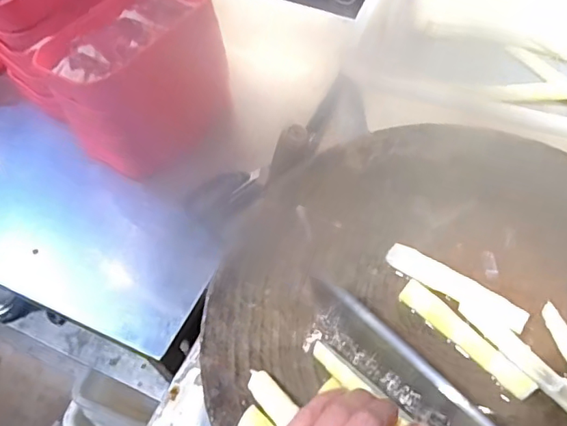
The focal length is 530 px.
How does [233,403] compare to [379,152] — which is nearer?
[233,403]

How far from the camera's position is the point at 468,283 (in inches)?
16.76

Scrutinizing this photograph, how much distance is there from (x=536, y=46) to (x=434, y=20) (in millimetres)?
146

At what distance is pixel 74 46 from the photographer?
584 millimetres

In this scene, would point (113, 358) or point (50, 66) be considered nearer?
point (50, 66)

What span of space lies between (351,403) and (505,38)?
60.2cm

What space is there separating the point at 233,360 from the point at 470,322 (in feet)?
0.616

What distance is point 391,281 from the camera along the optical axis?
0.439 metres

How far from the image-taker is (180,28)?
577 mm

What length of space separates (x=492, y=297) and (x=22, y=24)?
0.558 metres

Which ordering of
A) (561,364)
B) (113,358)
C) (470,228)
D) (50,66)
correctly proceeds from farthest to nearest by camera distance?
(113,358) → (50,66) → (470,228) → (561,364)

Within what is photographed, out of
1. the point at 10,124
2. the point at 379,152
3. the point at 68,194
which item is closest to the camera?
the point at 379,152

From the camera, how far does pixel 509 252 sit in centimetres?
44.1

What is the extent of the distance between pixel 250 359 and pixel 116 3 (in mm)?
438

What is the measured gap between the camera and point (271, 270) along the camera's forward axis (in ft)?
1.474

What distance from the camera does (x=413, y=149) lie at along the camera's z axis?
0.510 metres

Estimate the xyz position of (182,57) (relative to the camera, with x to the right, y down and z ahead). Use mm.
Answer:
(-110, -172, 594)

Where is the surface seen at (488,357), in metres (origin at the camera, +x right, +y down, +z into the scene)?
(0.155, 0.109, 0.393)

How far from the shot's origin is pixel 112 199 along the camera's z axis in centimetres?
64.2

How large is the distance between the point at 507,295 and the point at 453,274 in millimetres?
46

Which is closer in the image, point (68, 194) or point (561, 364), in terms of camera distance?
point (561, 364)

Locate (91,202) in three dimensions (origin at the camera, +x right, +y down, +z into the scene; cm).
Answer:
(-22.5, -1.2, 63.8)

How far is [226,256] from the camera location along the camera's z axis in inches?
18.15
